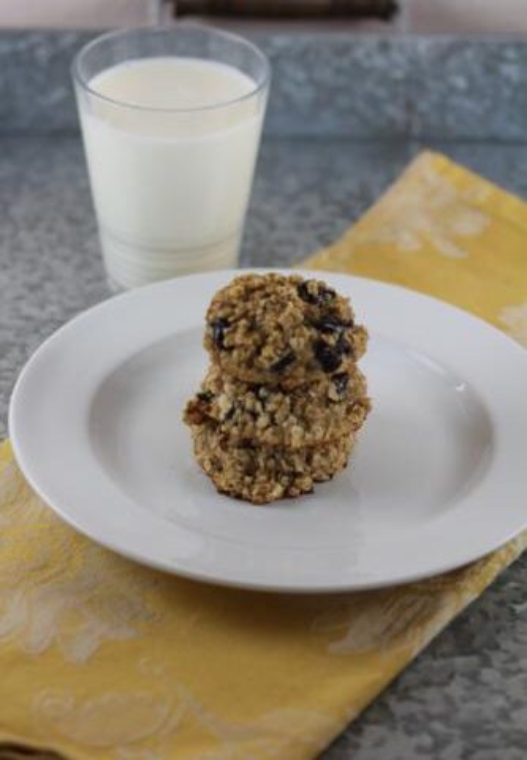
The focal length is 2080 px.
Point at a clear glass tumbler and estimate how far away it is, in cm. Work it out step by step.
Pixel: (171, 144)
Endpoints: (165, 277), (174, 24)
Apparent size = sqrt((174 - 165)^2 + (277 - 24)^2) = 253 px
True size: about 10.8 cm
Depth = focal length * true size / apparent size = 2080 * 10.8 / 253 = 88.8 cm
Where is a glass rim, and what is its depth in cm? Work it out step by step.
Pixel: (171, 29)
Endpoints: (72, 65), (269, 68)
Apparent size = sqrt((269 - 72)^2 + (68 - 65)^2) = 197 px
True size: about 8.3 cm
Depth = focal length * true size / apparent size = 2080 * 8.3 / 197 = 87.6 cm
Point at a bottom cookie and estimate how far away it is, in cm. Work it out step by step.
Pixel: (268, 466)
Endpoints: (200, 464), (342, 469)
Apparent size = sqrt((342 - 200)^2 + (469 - 464)^2) = 142 px
True size: about 5.0 cm
Depth = focal length * true size / apparent size = 2080 * 5.0 / 142 = 73.2 cm
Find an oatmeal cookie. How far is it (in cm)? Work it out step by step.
Pixel: (280, 410)
Endpoints: (185, 410), (369, 407)
Apparent size = sqrt((369 - 185)^2 + (410 - 407)^2) = 184 px
True size: about 6.4 cm
Depth = focal length * true size / apparent size = 2080 * 6.4 / 184 = 72.3 cm
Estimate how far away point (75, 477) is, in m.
0.716
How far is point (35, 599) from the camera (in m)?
0.703
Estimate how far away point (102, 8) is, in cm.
108.4
